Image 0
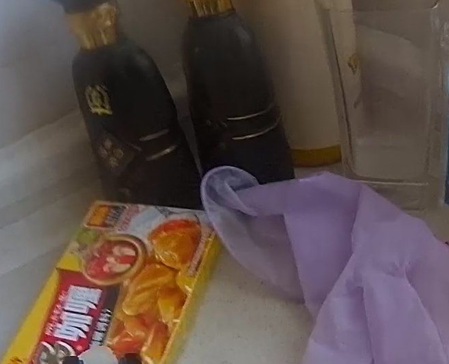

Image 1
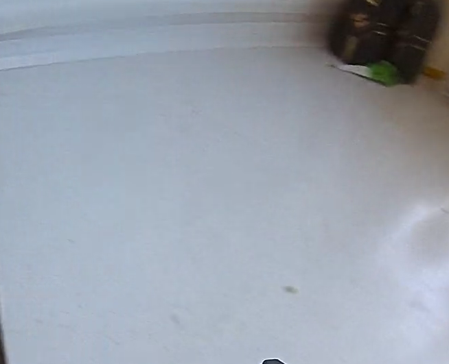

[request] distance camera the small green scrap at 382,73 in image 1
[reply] 21.5 inches, roughly.
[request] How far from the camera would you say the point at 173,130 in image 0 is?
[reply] Approximately 10.7 inches.
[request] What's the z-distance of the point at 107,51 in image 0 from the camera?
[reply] The depth is 9.8 inches.
